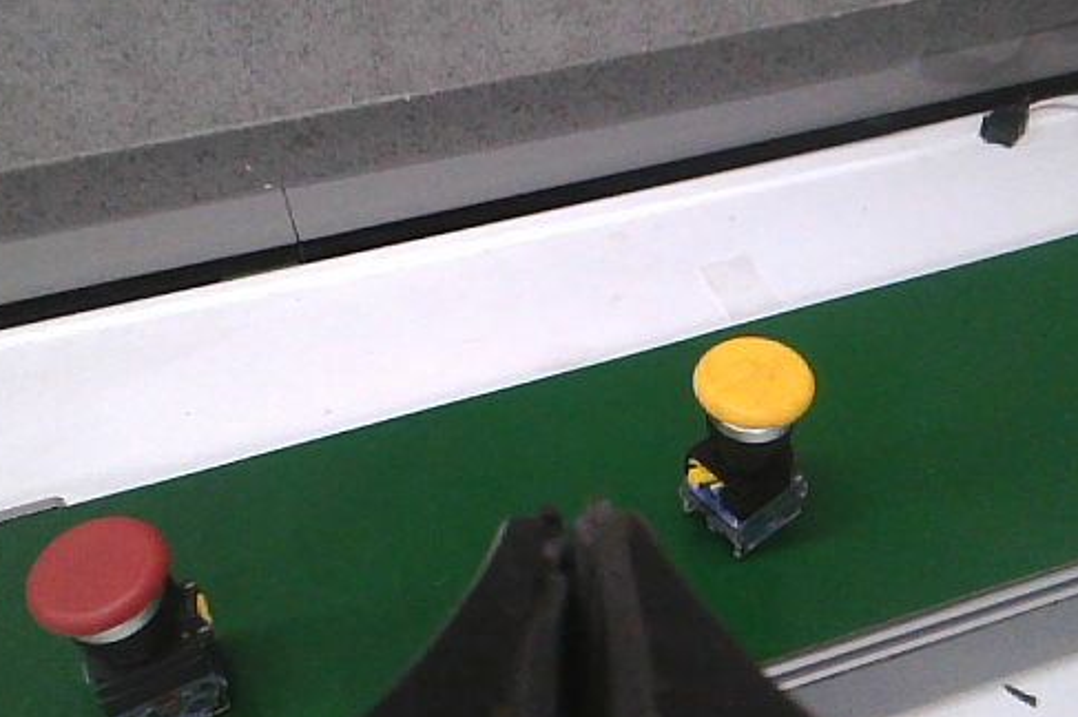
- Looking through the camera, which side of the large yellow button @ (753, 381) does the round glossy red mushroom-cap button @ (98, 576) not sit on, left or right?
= right
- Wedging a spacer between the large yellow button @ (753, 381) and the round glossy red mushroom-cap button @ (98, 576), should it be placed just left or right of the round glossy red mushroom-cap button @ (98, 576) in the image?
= right
